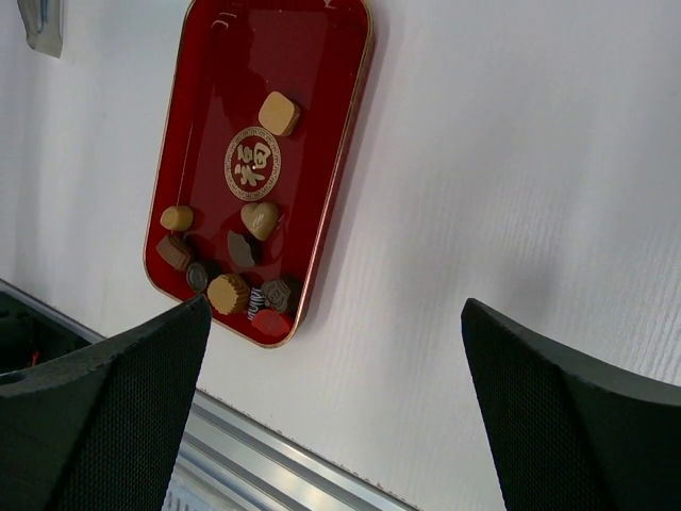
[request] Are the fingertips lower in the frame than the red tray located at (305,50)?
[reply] yes
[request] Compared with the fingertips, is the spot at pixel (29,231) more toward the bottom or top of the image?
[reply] top
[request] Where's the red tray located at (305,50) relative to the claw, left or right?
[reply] left
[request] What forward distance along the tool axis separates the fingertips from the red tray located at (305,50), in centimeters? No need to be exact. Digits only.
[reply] 21
